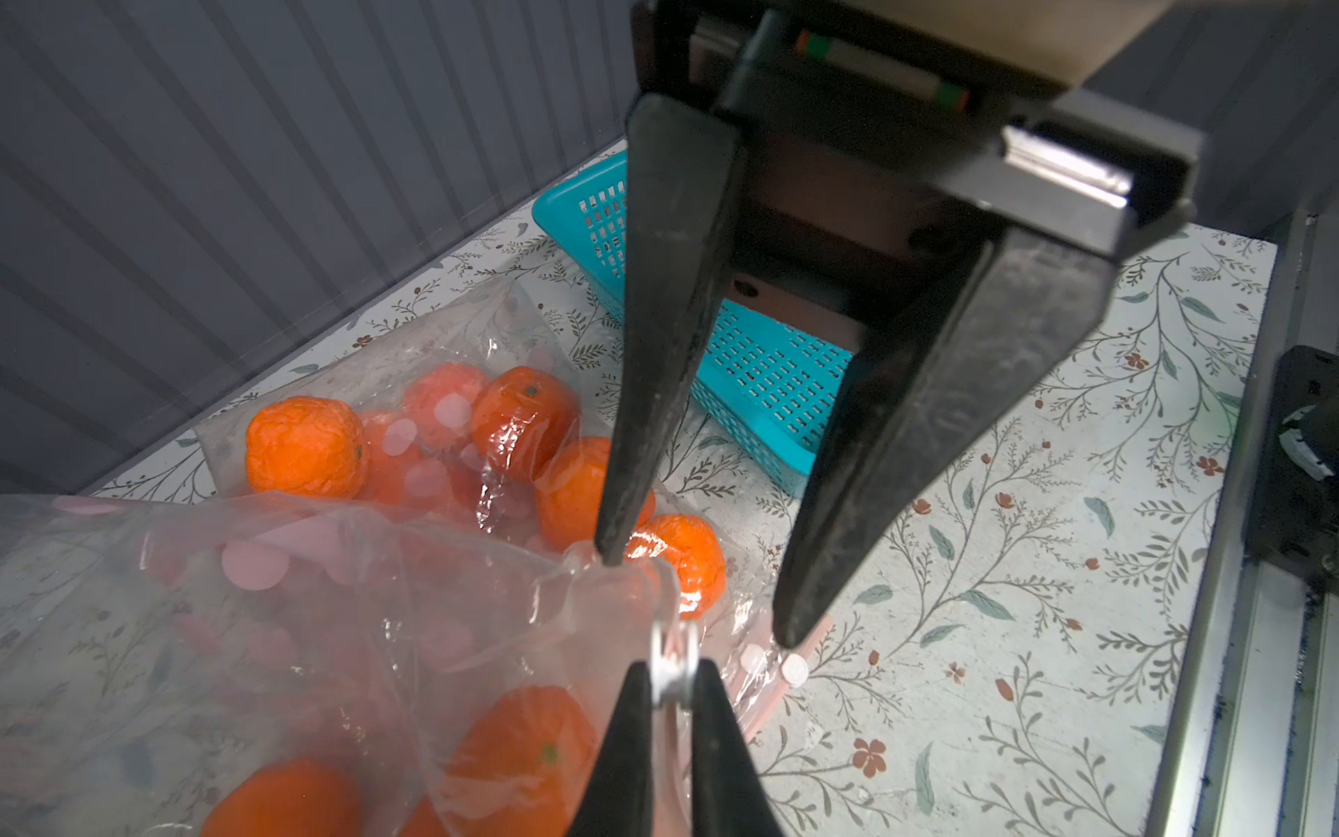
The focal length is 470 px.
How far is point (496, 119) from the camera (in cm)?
57.4
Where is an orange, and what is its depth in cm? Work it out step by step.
Pixel: (304, 437)
Edge pixels: (304, 494), (310, 397)
Apparent size = sqrt((310 - 304)^2 + (494 - 397)^2) = 97 px
Actual size: about 5.3 cm
Distance = focal length * actual size / apparent size = 470 * 5.3 / 97 = 25.7 cm
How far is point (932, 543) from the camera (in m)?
0.318
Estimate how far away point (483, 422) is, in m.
0.292
